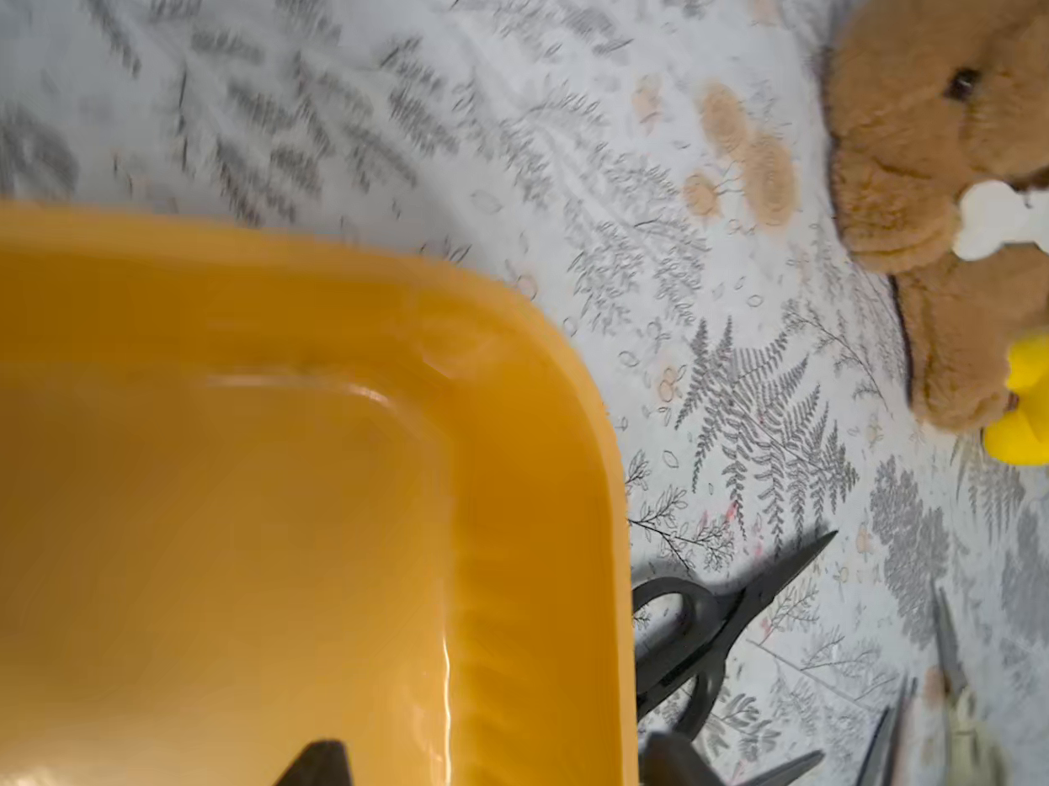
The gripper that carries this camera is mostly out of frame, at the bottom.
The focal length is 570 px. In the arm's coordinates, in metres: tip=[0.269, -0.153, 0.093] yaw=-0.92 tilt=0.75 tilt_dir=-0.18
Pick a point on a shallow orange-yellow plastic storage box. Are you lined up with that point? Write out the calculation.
Shallow orange-yellow plastic storage box: pixel (125, 501)
Spot straight below the gripper: (328, 634)
Gap right in the image ≈ -0.048 m
Gap up in the image ≈ 0.038 m
Image right, in the arm's axes = (cos(yaw), sin(yaw)) = (cos(-0.92), sin(-0.92)) = (0.606, -0.796)
Image up, in the arm's axes = (-sin(yaw), cos(yaw)) = (0.796, 0.606)
Move = gap right * image right + gap up * image up = -0.048 * (0.606, -0.796) + 0.038 * (0.796, 0.606) = (0.001, 0.061) m
New position = tip + move = (0.269, -0.153) + (0.001, 0.061) = (0.270, -0.092) m
Length of the move = sqrt(0.001^2 + 0.061^2) = 0.061 m
Lined up (within 0.02 m)? 0.061 >= 0.02, so no
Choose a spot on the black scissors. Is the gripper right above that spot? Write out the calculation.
Black scissors: pixel (692, 655)
Spot straight below the gripper: (328, 634)
Gap right in the image ≈ 0.153 m
Gap up in the image ≈ -0.034 m
Image right, in the arm's axes = (cos(yaw), sin(yaw)) = (cos(-0.92), sin(-0.92)) = (0.606, -0.796)
Image up, in the arm's axes = (-sin(yaw), cos(yaw)) = (0.796, 0.606)
Move = gap right * image right + gap up * image up = 0.153 * (0.606, -0.796) + (-0.034) * (0.796, 0.606) = (0.066, -0.142) m
New position = tip + move = (0.269, -0.153) + (0.066, -0.142) = (0.335, -0.295) m
Length of the move = sqrt(0.066^2 + (-0.142)^2) = 0.157 m
Lined up (within 0.02 m)? 0.157 >= 0.02, so no
